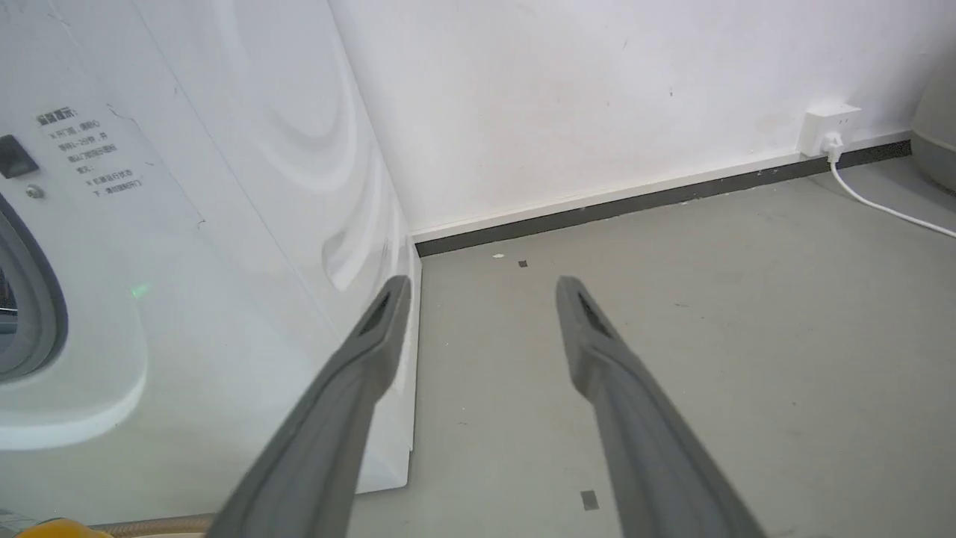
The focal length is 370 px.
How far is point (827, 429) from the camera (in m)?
0.43
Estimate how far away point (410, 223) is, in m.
0.83
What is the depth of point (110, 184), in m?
0.19
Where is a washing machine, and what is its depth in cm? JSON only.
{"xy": [207, 243], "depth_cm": 22.1}
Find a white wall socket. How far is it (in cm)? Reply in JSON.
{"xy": [831, 116], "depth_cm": 70.3}
